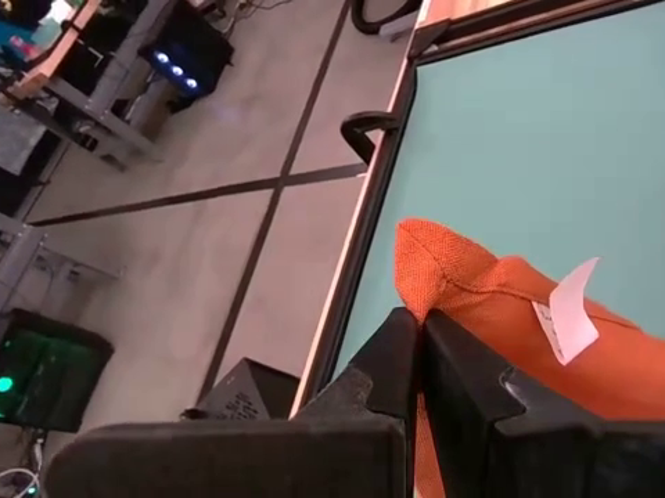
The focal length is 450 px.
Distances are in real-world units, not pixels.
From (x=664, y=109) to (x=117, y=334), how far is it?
271.5cm

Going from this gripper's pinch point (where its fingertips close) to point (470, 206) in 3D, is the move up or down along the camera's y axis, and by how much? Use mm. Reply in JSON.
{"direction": "up", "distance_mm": 68}

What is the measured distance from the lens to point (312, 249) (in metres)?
1.929

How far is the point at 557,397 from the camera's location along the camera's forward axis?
0.199 feet

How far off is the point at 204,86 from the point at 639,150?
3391mm

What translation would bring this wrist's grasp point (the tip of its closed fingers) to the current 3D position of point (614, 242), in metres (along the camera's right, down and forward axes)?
(0.231, -0.026, 0.269)

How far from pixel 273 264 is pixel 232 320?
302 mm

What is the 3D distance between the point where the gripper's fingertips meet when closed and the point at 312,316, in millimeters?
1653

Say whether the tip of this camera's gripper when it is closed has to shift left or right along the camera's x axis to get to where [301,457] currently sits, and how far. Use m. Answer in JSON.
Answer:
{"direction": "left", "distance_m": 0.023}

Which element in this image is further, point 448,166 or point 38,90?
point 38,90

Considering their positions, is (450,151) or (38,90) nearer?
(450,151)

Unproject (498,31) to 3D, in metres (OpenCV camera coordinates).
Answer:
(0.215, -0.284, 0.564)

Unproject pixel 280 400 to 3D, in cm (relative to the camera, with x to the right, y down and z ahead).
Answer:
(-10.6, 31.6, 94.3)

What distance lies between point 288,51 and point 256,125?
634 millimetres

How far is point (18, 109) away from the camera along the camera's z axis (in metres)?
3.118

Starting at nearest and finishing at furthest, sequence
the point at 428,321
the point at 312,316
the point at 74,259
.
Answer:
1. the point at 428,321
2. the point at 312,316
3. the point at 74,259

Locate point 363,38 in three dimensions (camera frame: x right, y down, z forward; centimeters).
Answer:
(18.1, -119.7, 253.9)

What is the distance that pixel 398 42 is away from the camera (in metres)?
2.306

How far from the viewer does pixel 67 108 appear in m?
3.108

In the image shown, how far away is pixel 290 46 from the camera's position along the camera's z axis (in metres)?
3.067

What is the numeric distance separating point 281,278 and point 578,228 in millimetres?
1625

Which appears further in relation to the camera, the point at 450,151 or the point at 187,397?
the point at 187,397

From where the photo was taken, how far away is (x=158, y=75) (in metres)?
3.366

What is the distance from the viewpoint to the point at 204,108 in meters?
3.414

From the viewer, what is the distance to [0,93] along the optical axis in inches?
120.67

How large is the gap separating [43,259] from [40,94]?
1087 millimetres

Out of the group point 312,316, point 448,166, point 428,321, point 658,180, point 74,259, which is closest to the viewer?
point 428,321
